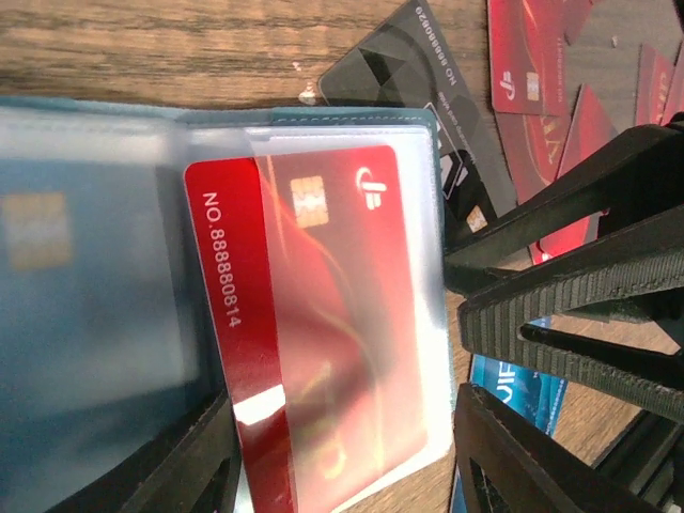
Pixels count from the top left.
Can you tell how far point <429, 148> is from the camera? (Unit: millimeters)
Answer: I'd say 125 mm.
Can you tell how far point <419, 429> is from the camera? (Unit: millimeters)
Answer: I'd say 123 mm.
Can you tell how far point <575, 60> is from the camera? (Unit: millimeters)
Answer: I'd say 191 mm.
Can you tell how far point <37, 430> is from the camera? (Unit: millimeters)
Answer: I'd say 79 mm.
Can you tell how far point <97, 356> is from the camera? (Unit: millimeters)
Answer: I'd say 84 mm.
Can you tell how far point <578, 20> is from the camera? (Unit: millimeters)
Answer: I'd say 190 mm.
